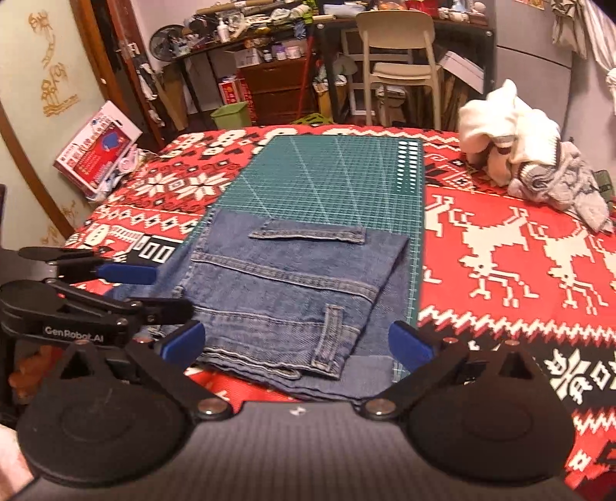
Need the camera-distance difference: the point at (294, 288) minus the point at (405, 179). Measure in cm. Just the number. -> -13.4
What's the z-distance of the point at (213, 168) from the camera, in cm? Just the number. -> 52.0
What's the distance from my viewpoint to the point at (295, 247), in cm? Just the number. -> 28.1
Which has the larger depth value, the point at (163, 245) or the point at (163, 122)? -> point at (163, 122)
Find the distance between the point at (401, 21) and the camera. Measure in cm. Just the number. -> 82.0
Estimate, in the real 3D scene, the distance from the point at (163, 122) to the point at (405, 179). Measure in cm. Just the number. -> 228.0
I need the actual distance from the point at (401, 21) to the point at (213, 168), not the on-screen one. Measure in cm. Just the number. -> 103.0
